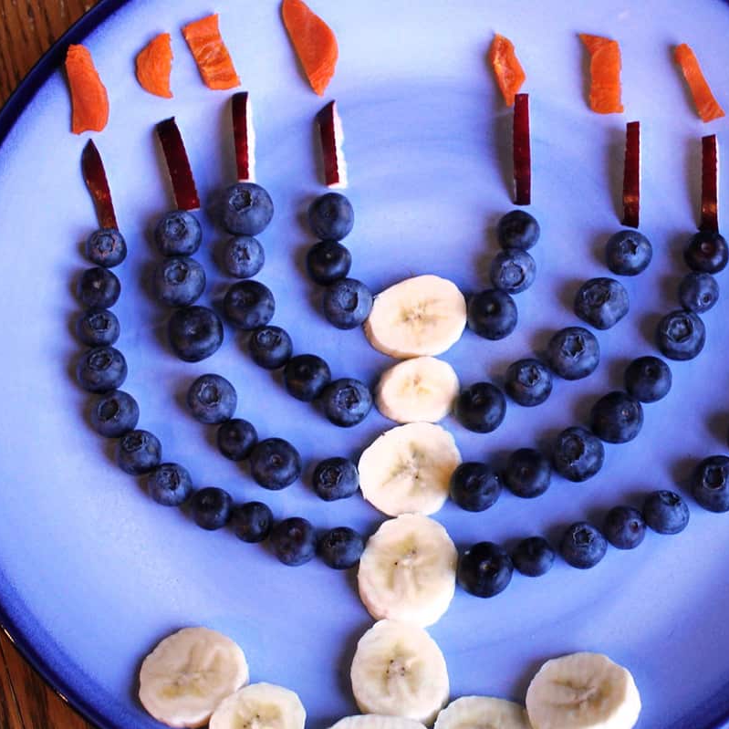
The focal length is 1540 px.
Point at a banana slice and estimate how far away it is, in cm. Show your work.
Position in the image: (409, 570)
Edge pixels: (400, 619), (419, 515)
Apparent size = √((419 - 400)² + (619 - 515)²) = 106 px
True size ≈ 2.9 cm
Distance from the camera = focal length × true size / apparent size = 1540 × 2.9 / 106 = 42.1 cm
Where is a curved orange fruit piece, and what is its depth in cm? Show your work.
Position in the image: (86, 91)
Edge pixels: (76, 45), (93, 130)
Apparent size = √((93 - 76)² + (130 - 45)²) = 87 px
True size ≈ 2.4 cm
Distance from the camera = focal length × true size / apparent size = 1540 × 2.4 / 87 = 42.5 cm
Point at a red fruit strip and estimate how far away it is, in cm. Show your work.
Position in the image: (521, 151)
Edge pixels: (520, 94), (523, 203)
Apparent size = √((523 - 520)² + (203 - 94)²) = 109 px
True size ≈ 3.1 cm
Distance from the camera = focal length × true size / apparent size = 1540 × 3.1 / 109 = 43.8 cm
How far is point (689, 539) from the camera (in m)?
0.420
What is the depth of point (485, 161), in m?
0.438
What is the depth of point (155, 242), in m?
0.433
